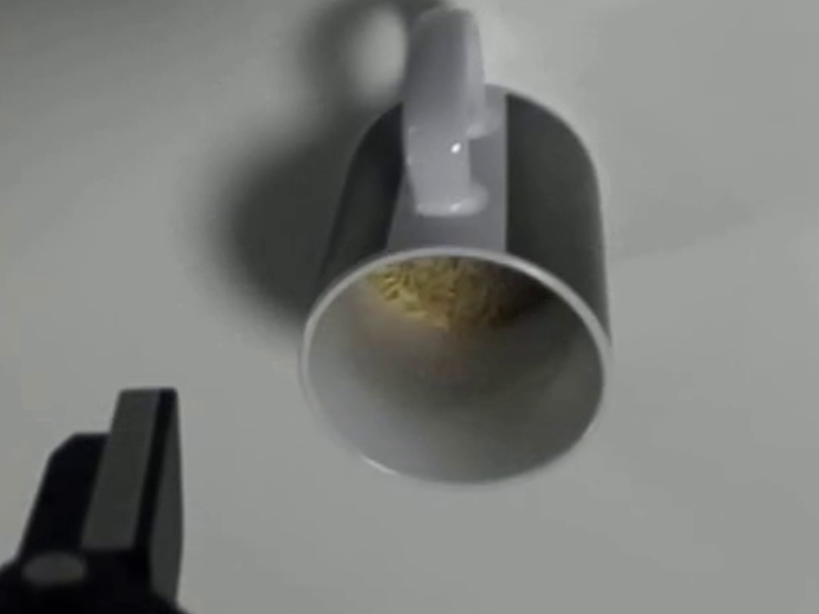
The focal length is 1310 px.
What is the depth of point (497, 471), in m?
0.394
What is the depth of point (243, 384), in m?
0.519
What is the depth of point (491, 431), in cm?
40.9
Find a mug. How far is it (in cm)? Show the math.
Position in the image: (453, 359)
Edges: (422, 480), (524, 98)
Span in the image = sqrt((524 - 422)^2 + (480 - 98)^2) = 395 px
Real span: about 12.4 cm
Depth = focal length * real span / span in the image = 1310 * 12.4 / 395 = 41.1 cm
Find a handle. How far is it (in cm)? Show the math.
Position in the image: (443, 102)
Edges: (448, 8), (448, 216)
Span in the image = 216 - 8 = 208 px
Real span: about 6.0 cm
Depth = focal length * real span / span in the image = 1310 * 6.0 / 208 = 37.8 cm
